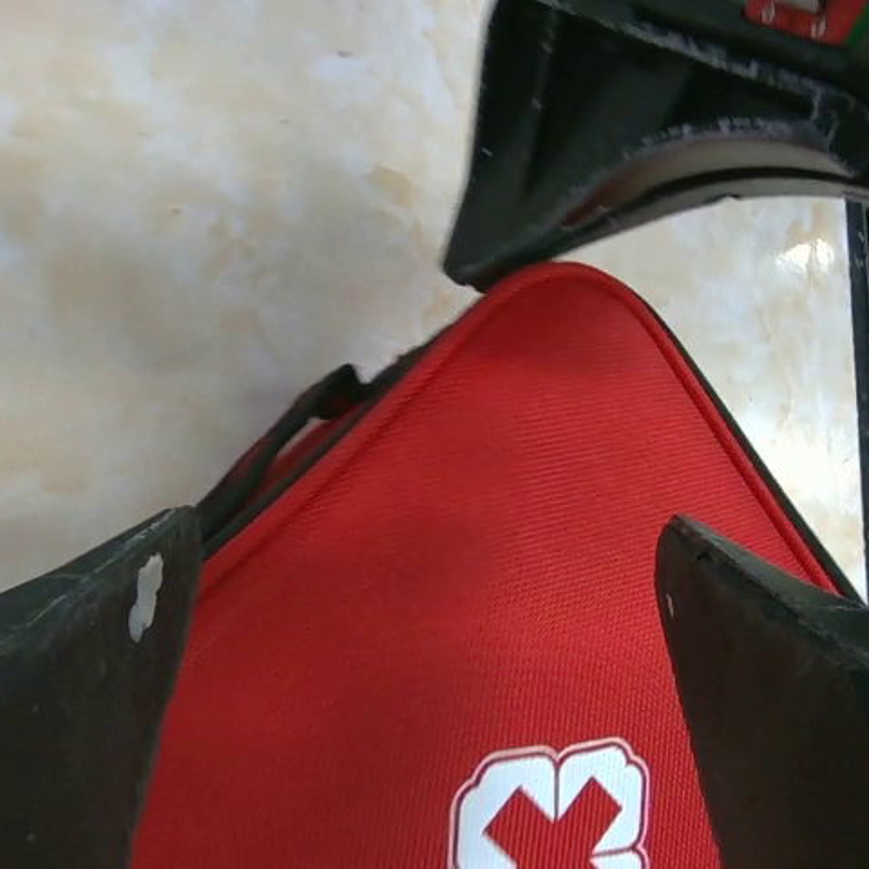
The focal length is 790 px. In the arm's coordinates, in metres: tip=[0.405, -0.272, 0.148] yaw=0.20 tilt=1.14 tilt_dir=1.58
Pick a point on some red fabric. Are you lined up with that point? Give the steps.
Red fabric: pixel (426, 659)
Where the gripper would land, going straight down: (366, 550)
Gap right in the picture ≈ 0.015 m
Gap up in the picture ≈ -0.025 m
Picture right, in the arm's axes = (cos(yaw), sin(yaw)) = (cos(0.20), sin(0.20)) = (0.980, 0.199)
Picture up, in the arm's axes = (-sin(yaw), cos(yaw)) = (-0.199, 0.980)
Move = gap right × picture right + gap up × picture up = 0.015 × (0.980, 0.199) + (-0.025) × (-0.199, 0.980) = (0.020, -0.022) m
Target = tip + move = (0.405, -0.272) + (0.020, -0.022) = (0.425, -0.294) m
Length of the move = √(0.020² + (-0.022)²) = 0.030 m
Lined up (within 0.02 m)? 0.030 ≥ 0.02, so no
